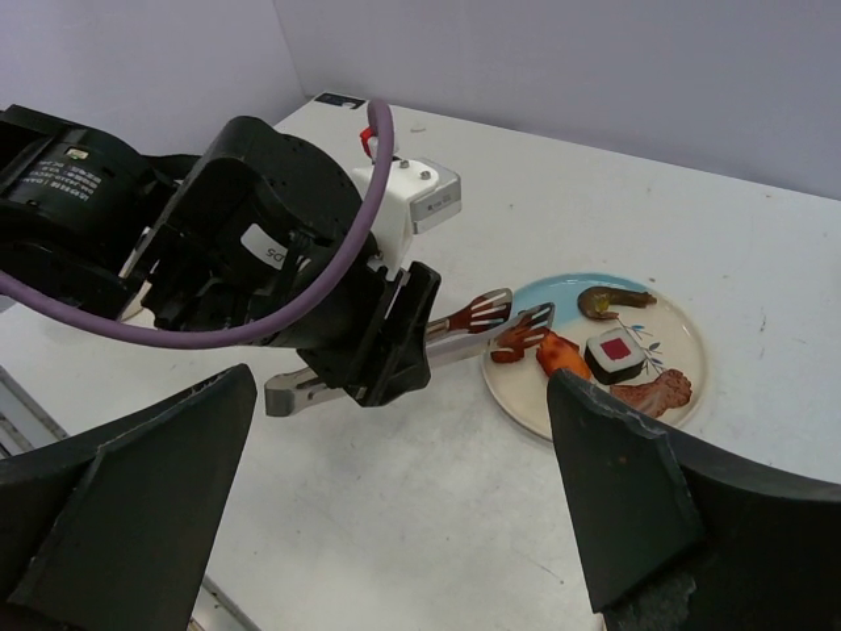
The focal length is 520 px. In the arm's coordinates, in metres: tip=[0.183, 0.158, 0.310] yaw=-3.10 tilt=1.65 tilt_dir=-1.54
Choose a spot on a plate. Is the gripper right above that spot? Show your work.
Plate: at (661, 327)
Going straight down, the gripper lands: below the image
Error right in the image ≈ 0.196 m
Error up in the image ≈ 0.252 m
Image right, in the arm's axes = (cos(yaw), sin(yaw)) = (cos(-3.10), sin(-3.10)) = (-0.999, -0.042)
Image up, in the arm's axes = (-sin(yaw), cos(yaw)) = (0.042, -0.999)
Move = error right × image right + error up × image up = 0.196 × (-0.999, -0.042) + 0.252 × (0.042, -0.999) = (-0.185, -0.260) m
Goal = tip + move = (0.183, 0.158) + (-0.185, -0.260) = (-0.002, -0.102) m
Distance to move = √((-0.185)² + (-0.260)²) = 0.319 m
Lined up (within 0.02 m)? 0.319 ≥ 0.02, so no
